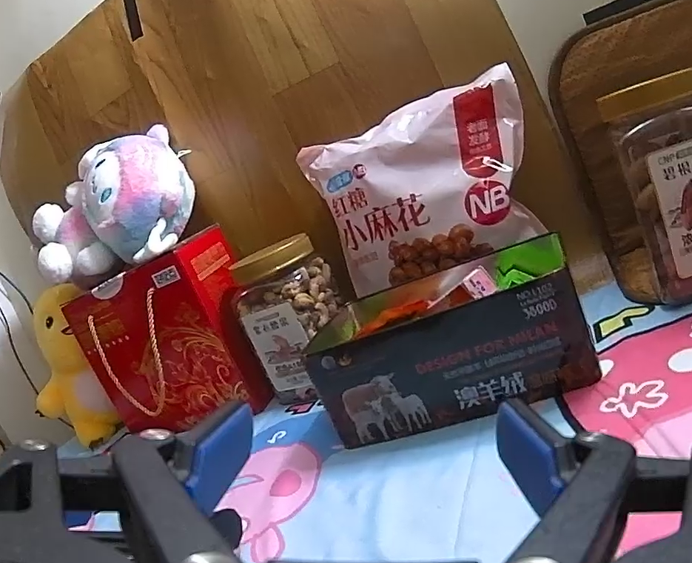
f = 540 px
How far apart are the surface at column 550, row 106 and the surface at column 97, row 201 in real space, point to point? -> 48.9 centimeters.
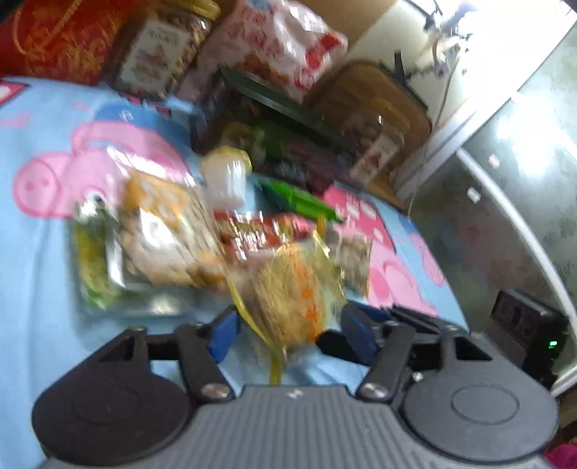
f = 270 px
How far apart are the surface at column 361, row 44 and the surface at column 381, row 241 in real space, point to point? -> 39.2 centimeters.
